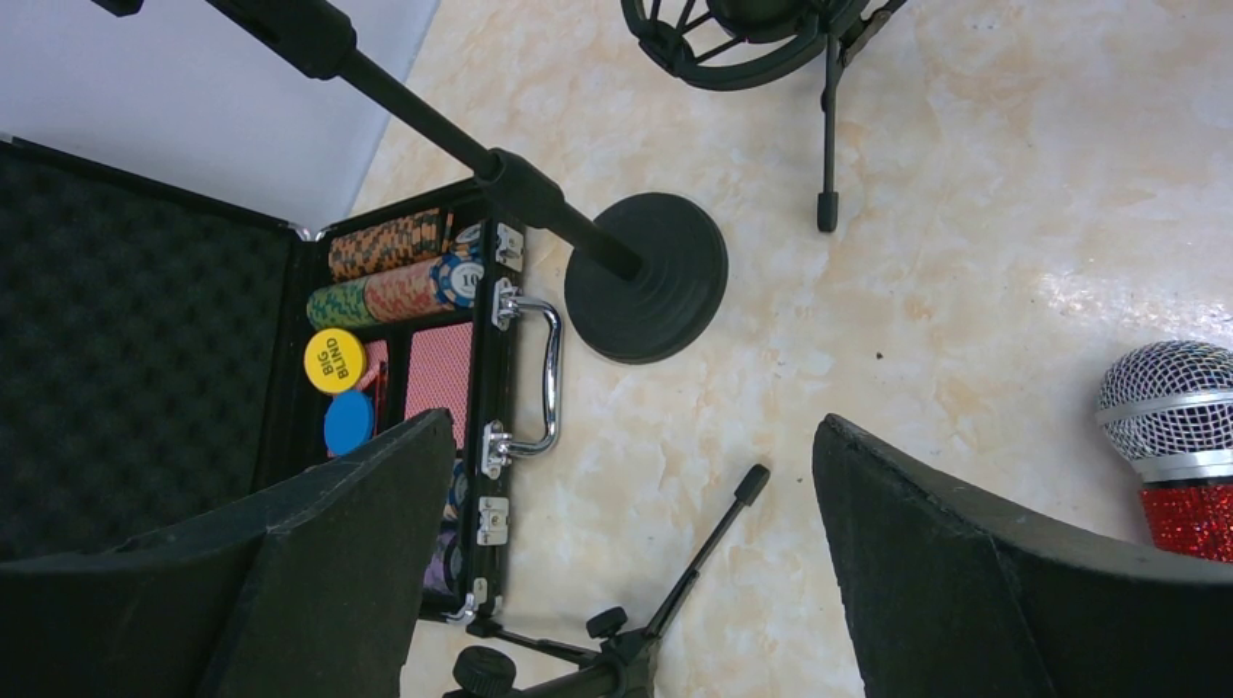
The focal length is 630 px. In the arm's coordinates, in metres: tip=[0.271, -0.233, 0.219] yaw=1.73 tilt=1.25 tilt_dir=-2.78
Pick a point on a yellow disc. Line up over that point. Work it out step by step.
Yellow disc: at (336, 356)
Going straight down, the gripper lands at: (838, 496)
Offset right in the picture: about -0.355 m
Offset up in the picture: about 0.119 m
Picture right, in the arm's axes = (cos(yaw), sin(yaw)) = (cos(1.73), sin(1.73)) = (-0.159, 0.987)
Picture up, in the arm's axes = (-sin(yaw), cos(yaw)) = (-0.987, -0.159)
Move = offset right * picture right + offset up * picture up = -0.355 * (-0.159, 0.987) + 0.119 * (-0.987, -0.159) = (-0.061, -0.369) m
Target = tip + move = (0.271, -0.233) + (-0.061, -0.369) = (0.210, -0.602) m
Distance to move = sqrt((-0.061)^2 + (-0.369)^2) = 0.374 m
Lined up to begin with (within 0.02 m)? 0.374 >= 0.02, so no
